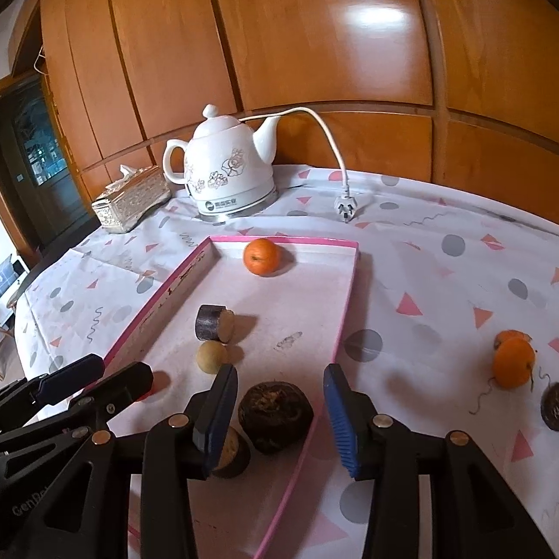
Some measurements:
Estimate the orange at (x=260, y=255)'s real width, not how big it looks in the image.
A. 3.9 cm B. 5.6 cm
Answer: A.
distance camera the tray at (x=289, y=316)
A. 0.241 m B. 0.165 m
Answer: A.
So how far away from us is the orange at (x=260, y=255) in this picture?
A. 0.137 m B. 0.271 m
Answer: B.
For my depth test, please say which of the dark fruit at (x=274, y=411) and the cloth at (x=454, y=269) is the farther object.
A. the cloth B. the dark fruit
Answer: A.
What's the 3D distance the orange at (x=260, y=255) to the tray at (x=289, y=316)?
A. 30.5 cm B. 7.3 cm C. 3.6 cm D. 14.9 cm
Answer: B.
